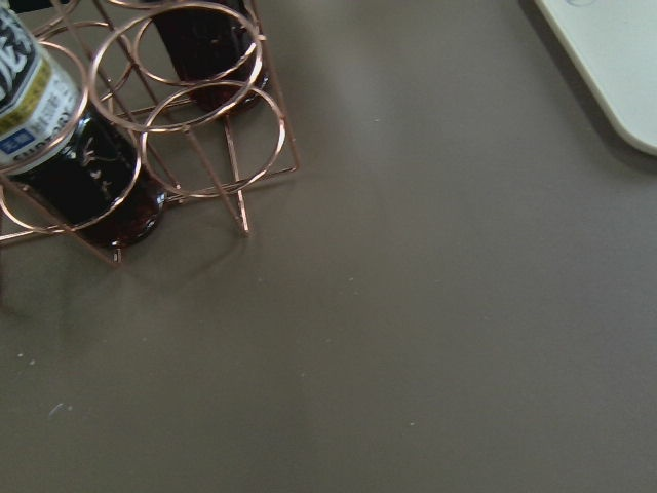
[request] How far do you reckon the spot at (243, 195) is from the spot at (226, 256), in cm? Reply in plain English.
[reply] Going straight from the spot at (243, 195) to the spot at (226, 256) covers 4.7 cm.
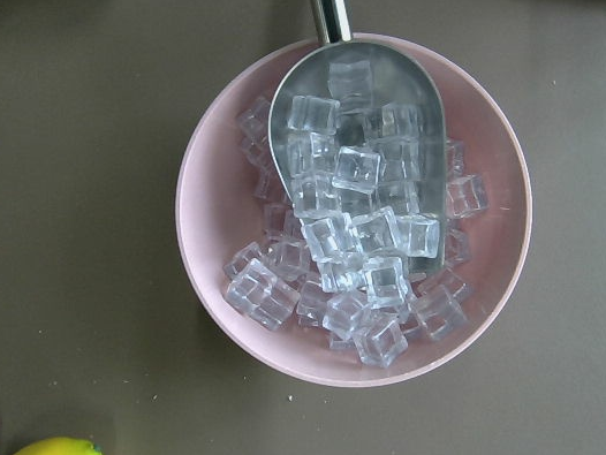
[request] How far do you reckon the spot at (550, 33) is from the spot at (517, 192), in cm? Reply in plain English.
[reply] Going straight from the spot at (550, 33) to the spot at (517, 192) covers 17.2 cm.
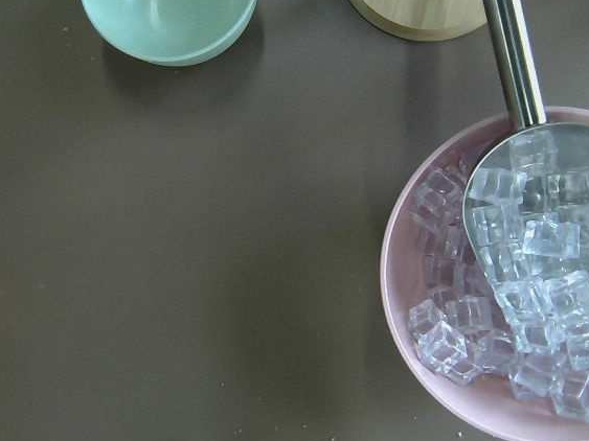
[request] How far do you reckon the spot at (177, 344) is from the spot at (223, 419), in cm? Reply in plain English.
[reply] Going straight from the spot at (177, 344) to the spot at (223, 419) covers 7.1 cm.
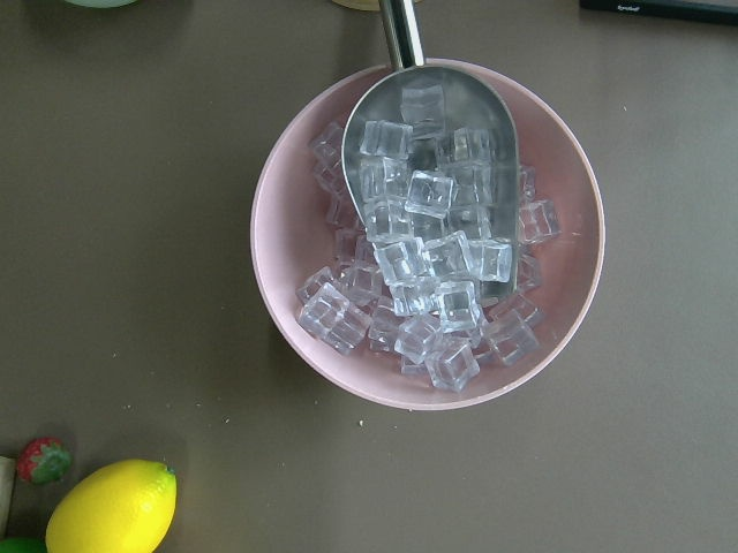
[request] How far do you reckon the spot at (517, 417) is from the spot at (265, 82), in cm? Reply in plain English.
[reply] Going straight from the spot at (517, 417) to the spot at (265, 82) covers 31.4 cm.
